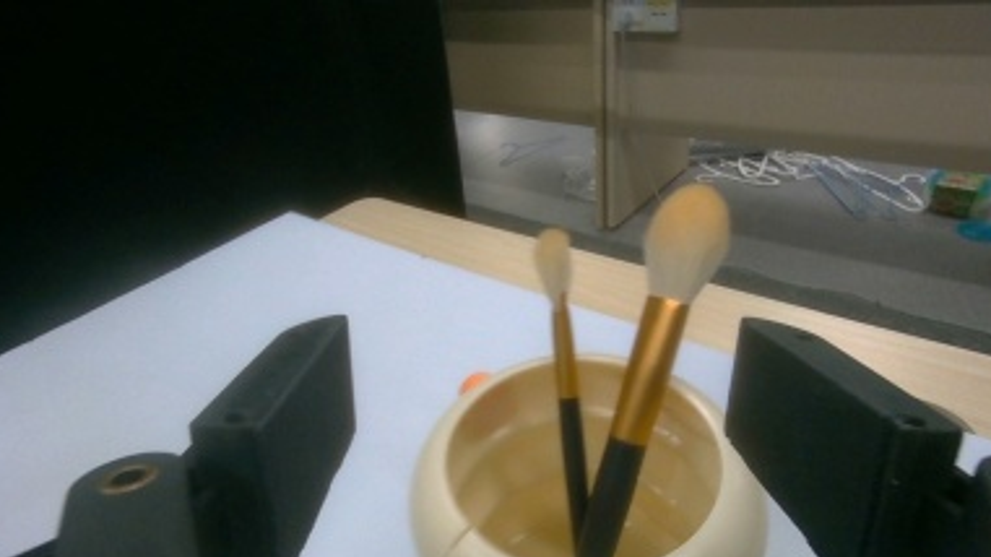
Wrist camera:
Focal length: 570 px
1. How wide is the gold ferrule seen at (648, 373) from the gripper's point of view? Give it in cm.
I'd estimate 1.3 centimetres.
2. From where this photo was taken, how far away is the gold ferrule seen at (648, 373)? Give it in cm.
It's about 16.9 centimetres away.
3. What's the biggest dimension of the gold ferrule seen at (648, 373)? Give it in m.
Probably 0.044 metres.
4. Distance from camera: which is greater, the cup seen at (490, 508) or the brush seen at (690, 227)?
The cup sits farther back.
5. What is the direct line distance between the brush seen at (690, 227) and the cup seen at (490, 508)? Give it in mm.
About 119 millimetres.
